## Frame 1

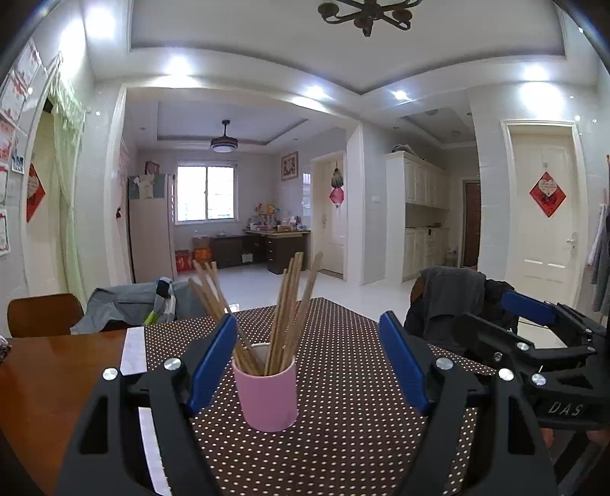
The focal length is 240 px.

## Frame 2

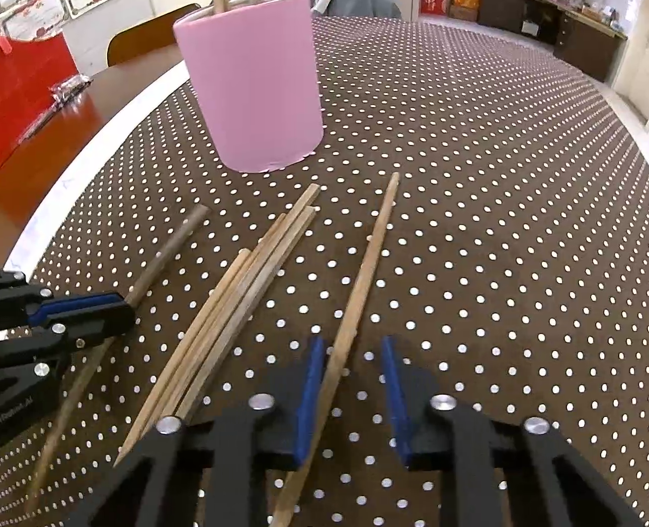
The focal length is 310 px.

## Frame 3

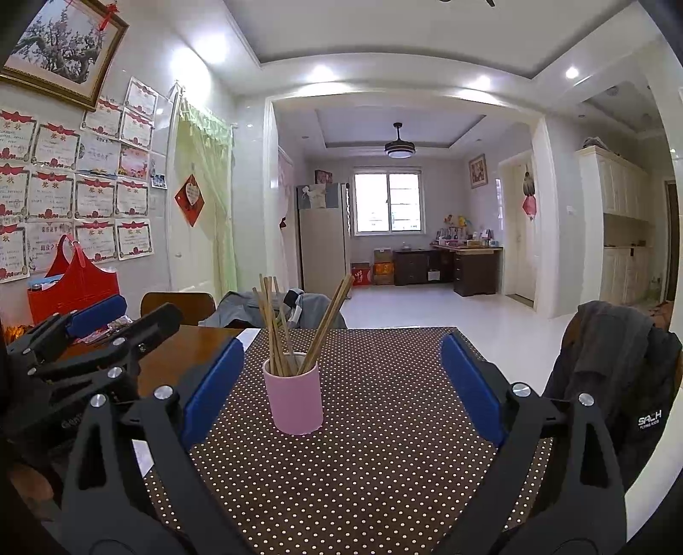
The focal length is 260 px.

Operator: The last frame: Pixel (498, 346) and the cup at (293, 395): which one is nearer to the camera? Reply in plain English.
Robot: When pixel (498, 346) and the cup at (293, 395) are compared by distance to the camera, the closer is the cup at (293, 395).
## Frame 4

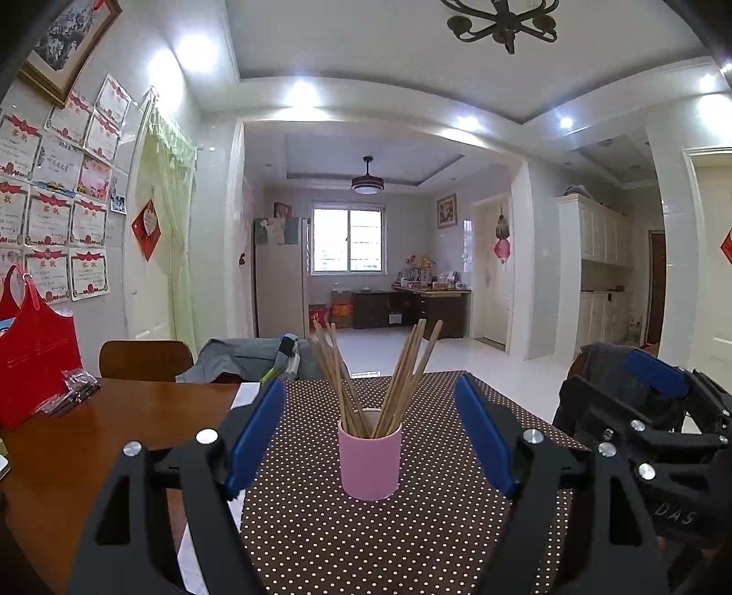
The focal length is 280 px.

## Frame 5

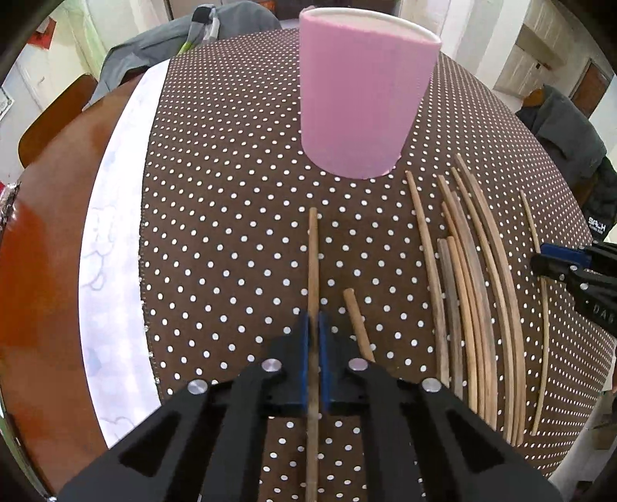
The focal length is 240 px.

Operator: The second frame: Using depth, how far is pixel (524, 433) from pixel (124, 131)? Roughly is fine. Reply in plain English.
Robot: Measured in 3D, the distance from pixel (524, 433) to pixel (124, 131) is 41 centimeters.
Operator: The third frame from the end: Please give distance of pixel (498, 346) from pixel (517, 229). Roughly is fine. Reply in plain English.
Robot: In the real scene, pixel (498, 346) and pixel (517, 229) are separated by 210 centimeters, point to point.
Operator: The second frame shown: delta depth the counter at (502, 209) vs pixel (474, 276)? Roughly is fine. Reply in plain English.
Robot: The camera's distance to the counter at (502, 209) is greater than its distance to pixel (474, 276) by 2 centimeters.
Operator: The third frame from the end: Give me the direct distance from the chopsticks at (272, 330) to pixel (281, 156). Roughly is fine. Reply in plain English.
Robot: Straight-line distance, the chopsticks at (272, 330) to pixel (281, 156): 296 centimeters.
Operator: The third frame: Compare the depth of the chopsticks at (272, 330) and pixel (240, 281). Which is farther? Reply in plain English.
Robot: For the chopsticks at (272, 330) versus pixel (240, 281), the deeper object is pixel (240, 281).
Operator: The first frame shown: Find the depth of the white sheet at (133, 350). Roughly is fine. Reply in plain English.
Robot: The range from the camera to the white sheet at (133, 350) is 39 centimeters.
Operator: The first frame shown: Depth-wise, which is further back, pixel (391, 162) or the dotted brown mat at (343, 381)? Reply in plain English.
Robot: Of pixel (391, 162) and the dotted brown mat at (343, 381), the more distant from the viewpoint is pixel (391, 162).
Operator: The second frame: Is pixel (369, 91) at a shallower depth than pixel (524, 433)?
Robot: No.
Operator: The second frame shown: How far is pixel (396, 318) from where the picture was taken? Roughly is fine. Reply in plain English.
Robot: From where the picture was taken, pixel (396, 318) is about 14 centimeters away.
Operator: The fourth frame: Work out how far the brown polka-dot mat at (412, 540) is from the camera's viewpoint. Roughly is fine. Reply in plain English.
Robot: Judging by eye, the brown polka-dot mat at (412, 540) is 24 centimeters from the camera.
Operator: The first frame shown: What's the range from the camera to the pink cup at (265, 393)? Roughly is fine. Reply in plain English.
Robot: The camera depth at the pink cup at (265, 393) is 24 centimeters.
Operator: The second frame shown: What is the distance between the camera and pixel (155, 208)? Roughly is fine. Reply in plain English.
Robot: In camera coordinates, pixel (155, 208) has a depth of 20 centimeters.
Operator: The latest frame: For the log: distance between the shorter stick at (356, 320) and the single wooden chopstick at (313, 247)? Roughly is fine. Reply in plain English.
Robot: Straight-line distance, the shorter stick at (356, 320) to the single wooden chopstick at (313, 247): 5 centimeters.
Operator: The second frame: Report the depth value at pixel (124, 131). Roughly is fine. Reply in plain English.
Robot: Pixel (124, 131) appears at a camera distance of 28 centimeters.
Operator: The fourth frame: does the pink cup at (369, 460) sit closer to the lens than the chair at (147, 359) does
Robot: Yes.
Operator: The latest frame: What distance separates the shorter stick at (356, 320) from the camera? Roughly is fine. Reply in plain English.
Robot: Judging by eye, the shorter stick at (356, 320) is 13 centimeters from the camera.
